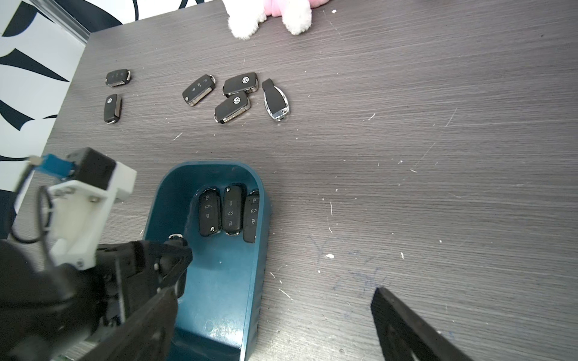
the chrome-edged car key at [275, 99] width:
35 millimeters
the teal storage box depth:
283 millimeters
